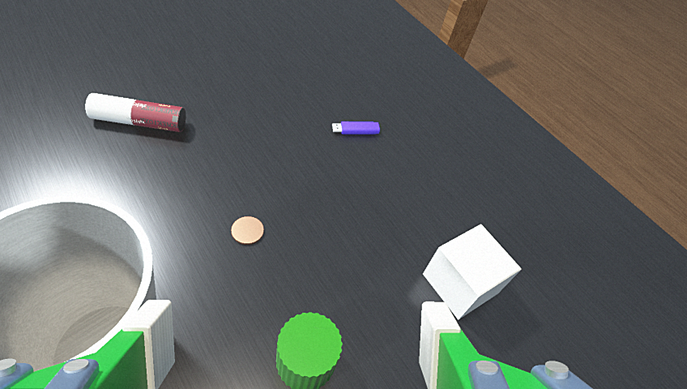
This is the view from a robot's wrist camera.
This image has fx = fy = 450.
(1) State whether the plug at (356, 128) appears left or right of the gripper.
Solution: Right.
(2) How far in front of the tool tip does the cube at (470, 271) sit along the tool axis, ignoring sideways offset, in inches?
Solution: 5 in.
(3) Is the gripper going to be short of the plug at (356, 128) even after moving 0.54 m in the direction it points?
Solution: No.
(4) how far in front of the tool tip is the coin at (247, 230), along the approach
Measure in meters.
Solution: 0.16 m.
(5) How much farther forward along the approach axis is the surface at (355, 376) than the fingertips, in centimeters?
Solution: 10 cm.
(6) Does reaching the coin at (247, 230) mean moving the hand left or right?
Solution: Left.
